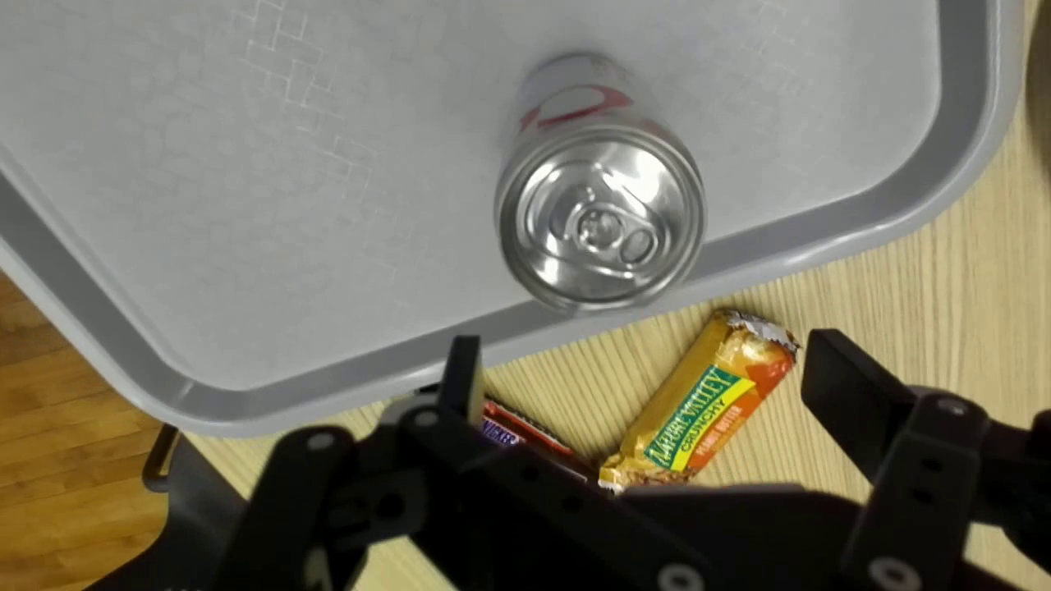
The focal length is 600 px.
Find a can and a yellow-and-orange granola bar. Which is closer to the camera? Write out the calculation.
Can: at (598, 222), depth ≈ 15.4 cm
Yellow-and-orange granola bar: at (702, 402), depth ≈ 29.0 cm
Depths: 15.4 < 29.0
Answer: can
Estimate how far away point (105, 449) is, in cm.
133.7
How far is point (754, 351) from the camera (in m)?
0.28
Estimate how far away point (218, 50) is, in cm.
23.1
